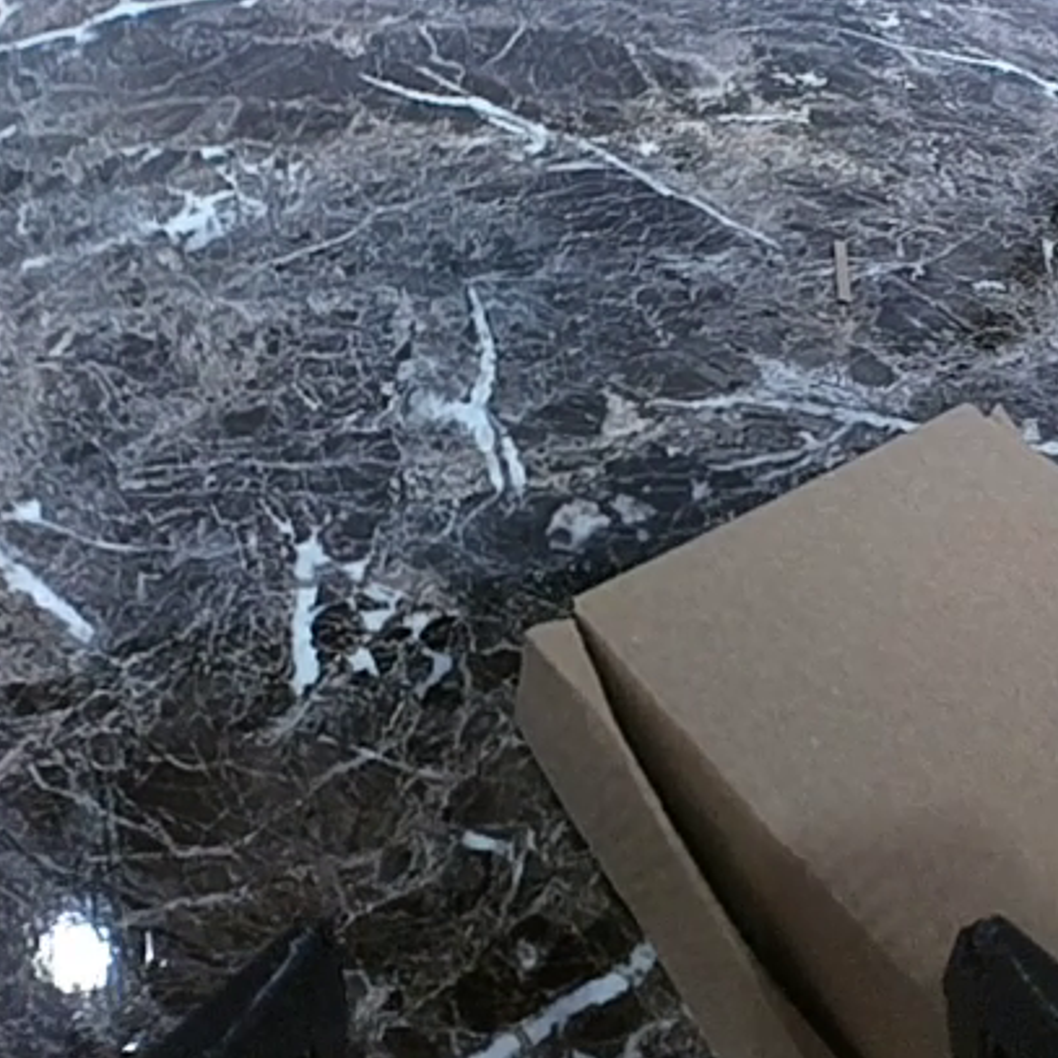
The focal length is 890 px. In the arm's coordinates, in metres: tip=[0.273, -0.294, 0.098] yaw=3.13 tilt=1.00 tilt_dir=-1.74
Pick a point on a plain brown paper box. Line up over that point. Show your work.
Plain brown paper box: at (926, 697)
Where the gripper would land: (554, 992)
Error right in the picture ~ 0.046 m
Error up in the picture ~ 0.041 m
Picture right, in the arm's axes = (cos(yaw), sin(yaw)) = (cos(3.13), sin(3.13)) = (-1.000, 0.012)
Picture up, in the arm's axes = (-sin(yaw), cos(yaw)) = (-0.012, -1.000)
Move = error right * picture right + error up * picture up = 0.046 * (-1.000, 0.012) + 0.041 * (-0.012, -1.000) = (-0.046, -0.040) m
Target = tip + move = (0.273, -0.294) + (-0.046, -0.040) = (0.227, -0.334) m
Distance to move = sqrt((-0.046)**2 + (-0.040)**2) = 0.061 m
Lined up before the move (within 0.02 m)? 0.061 >= 0.02, so no
